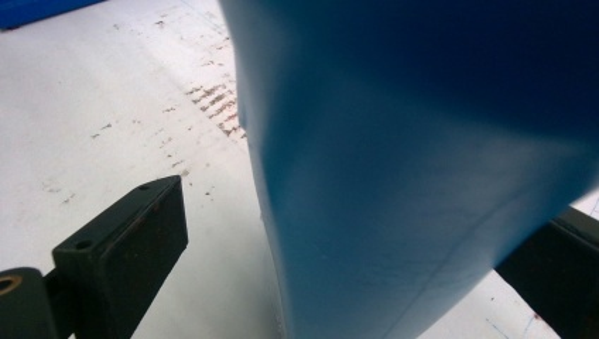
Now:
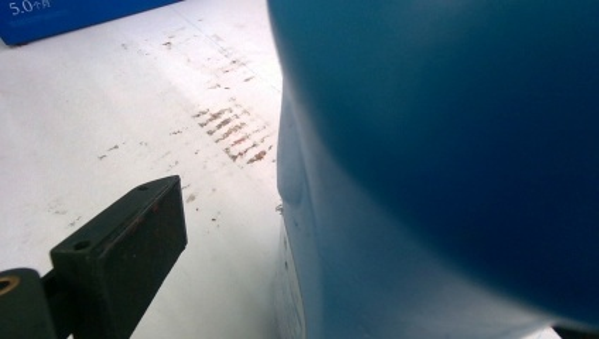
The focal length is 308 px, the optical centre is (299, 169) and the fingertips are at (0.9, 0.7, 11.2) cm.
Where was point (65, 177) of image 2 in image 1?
[59, 156]
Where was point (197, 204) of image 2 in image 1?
[190, 179]
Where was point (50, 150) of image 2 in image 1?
[42, 130]
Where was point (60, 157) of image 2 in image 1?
[53, 137]
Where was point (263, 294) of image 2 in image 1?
[257, 270]
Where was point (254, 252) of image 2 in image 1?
[249, 224]
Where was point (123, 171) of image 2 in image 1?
[117, 149]
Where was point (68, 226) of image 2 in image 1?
[62, 204]
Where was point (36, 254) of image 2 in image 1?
[31, 231]
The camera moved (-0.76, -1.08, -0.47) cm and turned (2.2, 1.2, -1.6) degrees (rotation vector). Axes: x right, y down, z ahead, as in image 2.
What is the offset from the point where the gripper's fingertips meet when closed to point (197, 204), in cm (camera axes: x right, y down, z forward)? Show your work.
In image 1: (190, 179)
Lens distortion: small
Without the rotation = (190, 179) rotated by (-2.2, -1.2, 1.6) degrees = (182, 188)
Disparity in y = 188 - 204 = -16 px
Pixels from centre = 188 - 169 = 19 px
Depth = (focal length * move down - pixels from centre * move ahead) / disparity = (308 * (-1.08) - 19 * (-0.47)) / (-16) = (-332.64 - (-8.93)) / (-16) = -323.71 / (-16) = 20.2 cm
Right of the camera = (x - centre x) * depth / focal length = (197 - 299) * 20.2 / 308 = -6.7 cm
Down from the camera = (y - centre y) * depth / focal length = (204 - 169) * 20.2 / 308 = 2.3 cm
From the fingertips = (right, down, depth) - fingertips = (-6.7, 2.3, 20.2) - (0.9, 0.7, 11.2) = (-7.6, 1.6, 9.0) cm
Would closing now pinch that exact spot? no
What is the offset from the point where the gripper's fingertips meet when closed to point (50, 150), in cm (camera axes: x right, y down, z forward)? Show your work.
In image 1: (42, 130)
Lens distortion: small
Without the rotation = (42, 130) rotated by (-2.2, -1.2, 1.6) degrees = (33, 134)
Disparity in x = 33 - 50 = -17 px
Pixels from centre = 33 - 299 = -266 px
Depth = (focal length * move right - pixels from centre * move ahead) / disparity = (308 * (-0.76) - (-266) * (-0.47)) / (-17) = (-234.08 - 125.02) / (-17) = -359.1 / (-17) = 21.1 cm
Right of the camera = (x - centre x) * depth / focal length = (50 - 299) * 21.1 / 308 = -17.1 cm
Down from the camera = (y - centre y) * depth / focal length = (150 - 169) * 21.1 / 308 = -1.3 cm
From the fingertips = (right, down, depth) - fingertips = (-17.1, -1.3, 21.1) - (0.9, 0.7, 11.2) = (-18.0, -2.0, 9.9) cm
Would closing now pinch that exact spot? no
